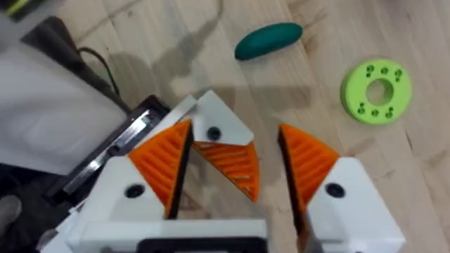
Query: What's the biggest dimension of the dark green vegetable in cm? Number only.
Result: 9.1
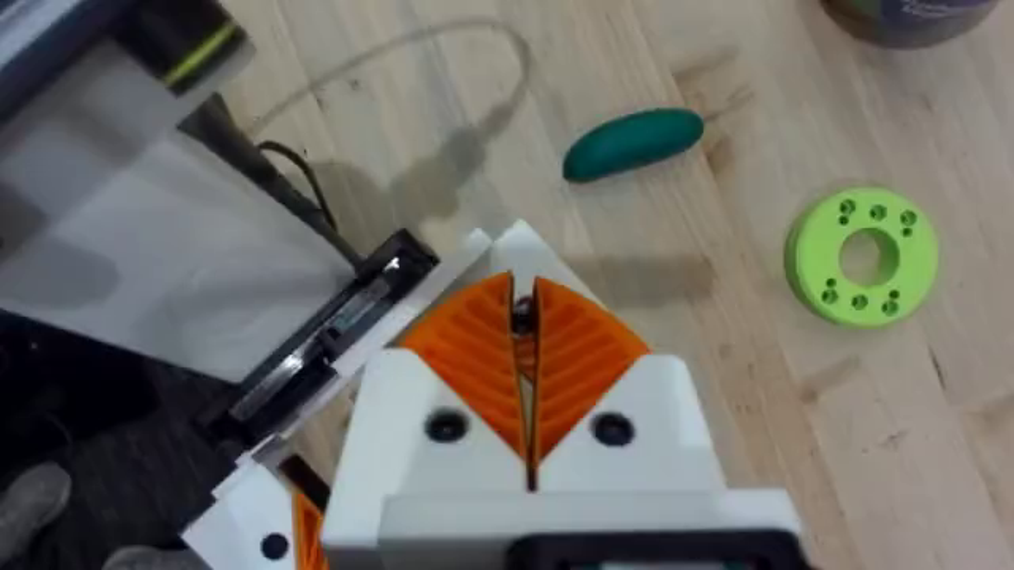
Query: What's the biggest dimension of the vegetable in cm? Number only.
Result: 9.0
